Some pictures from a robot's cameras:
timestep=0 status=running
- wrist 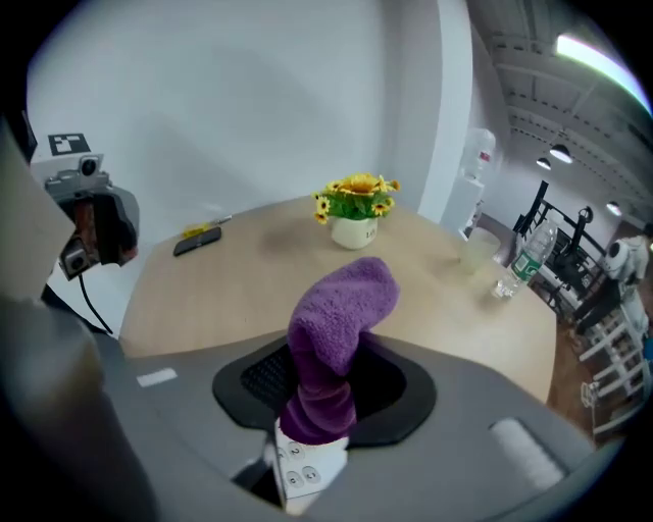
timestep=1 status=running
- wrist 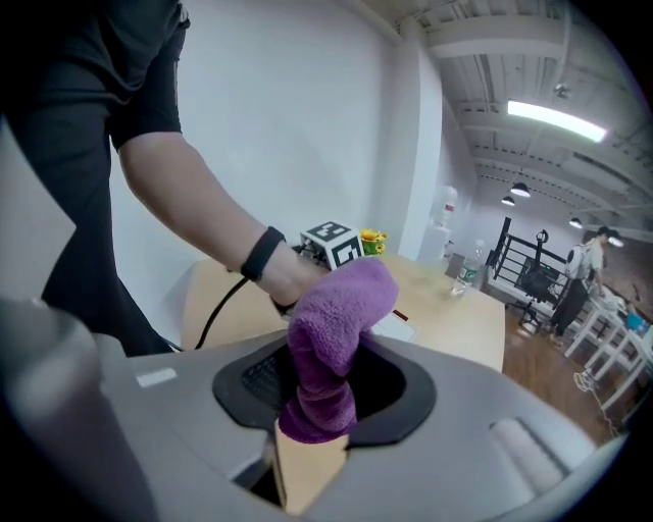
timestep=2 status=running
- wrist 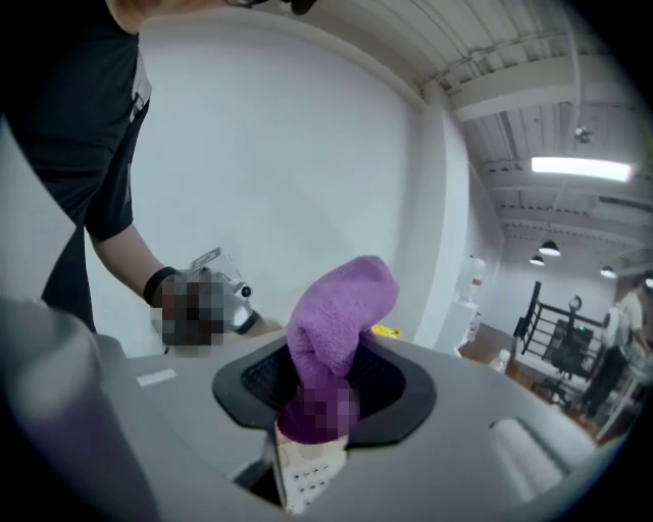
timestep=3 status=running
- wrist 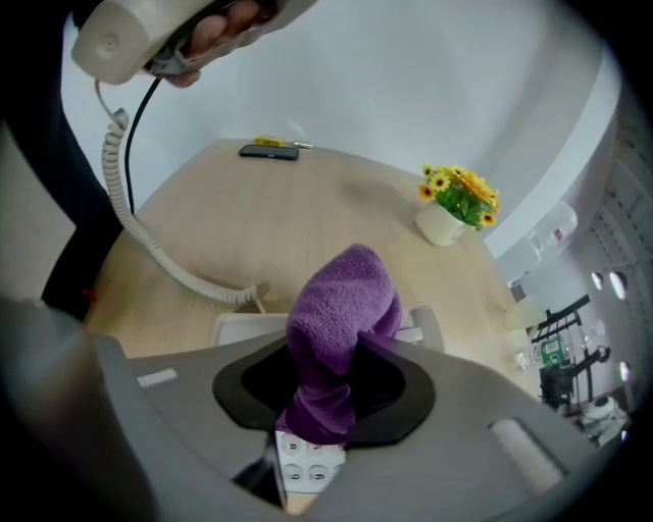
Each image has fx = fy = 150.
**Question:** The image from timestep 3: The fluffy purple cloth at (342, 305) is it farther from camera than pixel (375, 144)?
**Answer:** No.

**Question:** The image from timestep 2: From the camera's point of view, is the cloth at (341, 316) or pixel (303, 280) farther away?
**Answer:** pixel (303, 280)

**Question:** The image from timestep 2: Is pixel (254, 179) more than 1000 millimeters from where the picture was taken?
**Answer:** No.

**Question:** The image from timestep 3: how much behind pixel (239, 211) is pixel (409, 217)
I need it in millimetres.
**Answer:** 119

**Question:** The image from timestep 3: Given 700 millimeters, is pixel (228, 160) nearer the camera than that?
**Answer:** Yes.

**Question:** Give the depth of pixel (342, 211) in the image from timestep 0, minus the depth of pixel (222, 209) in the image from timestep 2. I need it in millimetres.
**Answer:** -250

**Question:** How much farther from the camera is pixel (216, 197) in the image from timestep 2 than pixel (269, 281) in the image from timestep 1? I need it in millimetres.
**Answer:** 383

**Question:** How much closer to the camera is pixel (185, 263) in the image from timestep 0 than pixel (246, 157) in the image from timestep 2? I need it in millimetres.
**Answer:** 235

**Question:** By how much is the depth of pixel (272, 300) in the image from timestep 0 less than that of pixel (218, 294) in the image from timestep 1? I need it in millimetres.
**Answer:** 153

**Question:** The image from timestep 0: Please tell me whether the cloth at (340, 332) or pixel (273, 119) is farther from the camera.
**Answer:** pixel (273, 119)

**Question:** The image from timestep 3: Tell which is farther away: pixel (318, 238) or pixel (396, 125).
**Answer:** pixel (396, 125)

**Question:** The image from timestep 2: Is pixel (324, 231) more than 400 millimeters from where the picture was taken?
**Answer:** Yes.

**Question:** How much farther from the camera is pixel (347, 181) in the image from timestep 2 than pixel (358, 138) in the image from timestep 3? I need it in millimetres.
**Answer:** 329

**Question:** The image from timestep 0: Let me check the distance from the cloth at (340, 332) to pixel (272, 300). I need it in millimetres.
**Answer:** 230

